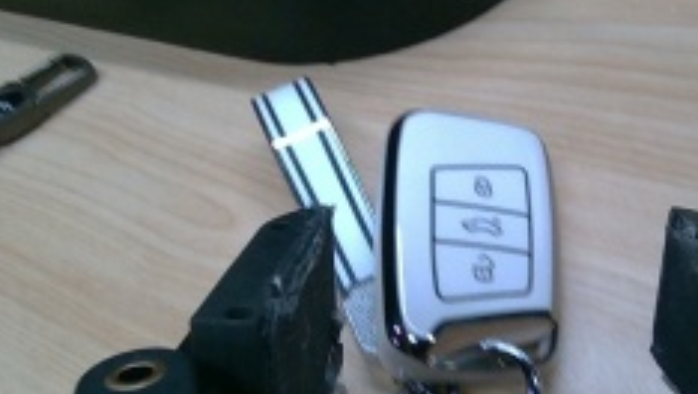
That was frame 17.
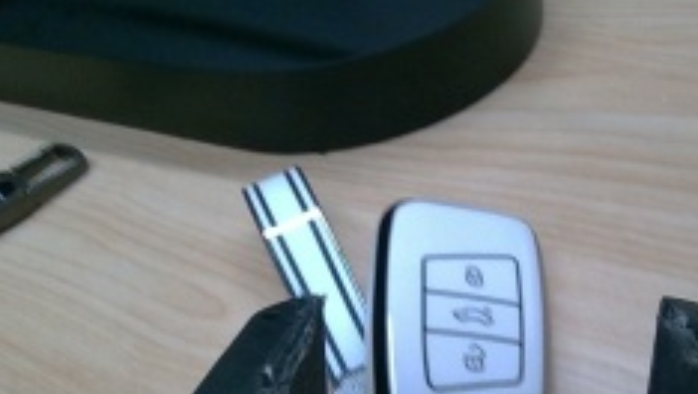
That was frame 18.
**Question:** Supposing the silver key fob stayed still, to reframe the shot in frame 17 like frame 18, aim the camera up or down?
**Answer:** up

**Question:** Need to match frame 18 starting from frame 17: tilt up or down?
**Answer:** up

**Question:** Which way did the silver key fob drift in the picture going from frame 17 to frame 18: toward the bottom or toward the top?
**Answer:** toward the bottom

